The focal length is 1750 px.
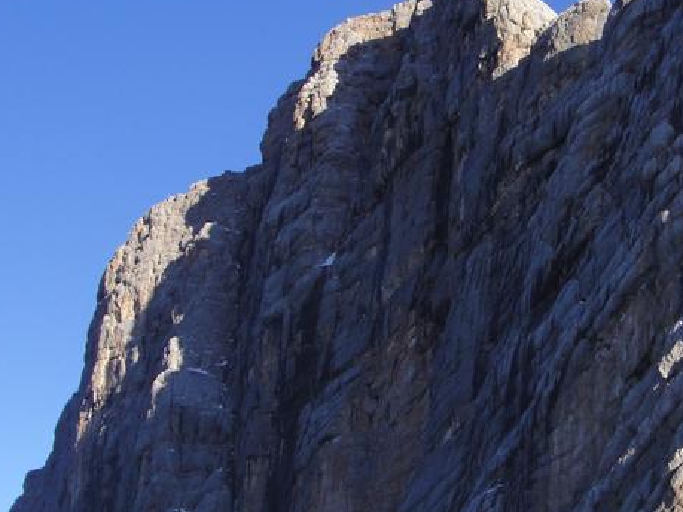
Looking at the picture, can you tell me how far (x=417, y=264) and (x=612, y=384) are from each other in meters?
24.4

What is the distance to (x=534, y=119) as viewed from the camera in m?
69.2

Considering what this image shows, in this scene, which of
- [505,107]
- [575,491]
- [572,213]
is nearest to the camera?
[575,491]

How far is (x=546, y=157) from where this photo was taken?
6699cm

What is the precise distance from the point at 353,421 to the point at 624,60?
20481 mm

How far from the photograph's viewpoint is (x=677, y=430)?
4691cm

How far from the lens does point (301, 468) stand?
7489cm

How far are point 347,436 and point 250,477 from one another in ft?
26.8

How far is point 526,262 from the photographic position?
210 feet

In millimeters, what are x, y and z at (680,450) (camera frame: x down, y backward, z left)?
(5075, -45273, -8829)

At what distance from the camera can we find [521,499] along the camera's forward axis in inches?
2105

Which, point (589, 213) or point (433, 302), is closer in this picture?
point (589, 213)

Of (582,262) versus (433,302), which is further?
(433,302)

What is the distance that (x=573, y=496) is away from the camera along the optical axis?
51.3 m

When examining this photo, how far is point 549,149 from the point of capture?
67.0m

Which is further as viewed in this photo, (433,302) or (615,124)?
(433,302)

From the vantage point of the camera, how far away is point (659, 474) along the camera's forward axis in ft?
151

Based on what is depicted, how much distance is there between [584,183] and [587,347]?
31.6 feet

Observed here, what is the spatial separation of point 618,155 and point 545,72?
10854 millimetres

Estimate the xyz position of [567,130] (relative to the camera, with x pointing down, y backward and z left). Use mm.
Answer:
(-4764, -65961, -8551)

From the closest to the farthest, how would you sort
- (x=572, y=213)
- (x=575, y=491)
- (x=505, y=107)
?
1. (x=575, y=491)
2. (x=572, y=213)
3. (x=505, y=107)

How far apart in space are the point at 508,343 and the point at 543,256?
3.33 m

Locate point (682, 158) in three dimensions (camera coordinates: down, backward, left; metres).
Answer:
(-3.04, -54.15, -10.64)
